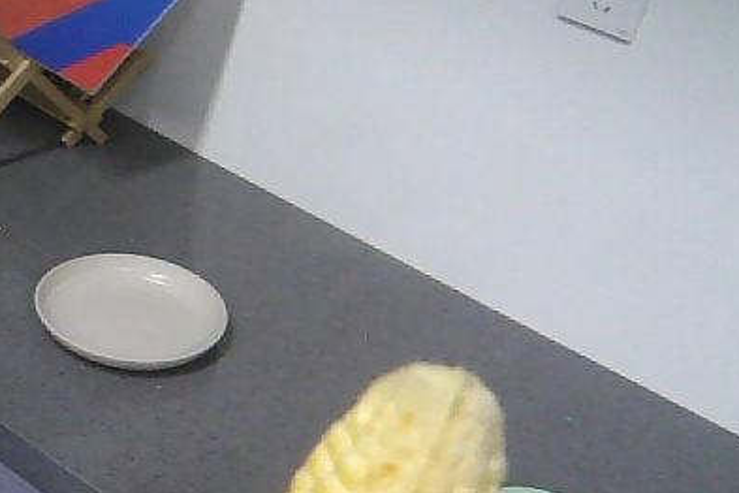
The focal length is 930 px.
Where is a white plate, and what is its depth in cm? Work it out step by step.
Position in the image: (121, 309)
Endpoints: (36, 311), (226, 311)
Span in the image = 226 - 36 = 190 px
Actual span: about 19.5 cm
Distance = focal length * actual span / span in the image = 930 * 19.5 / 190 = 95.4 cm
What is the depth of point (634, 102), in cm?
101.7
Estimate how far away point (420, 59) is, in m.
1.129
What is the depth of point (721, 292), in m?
1.047
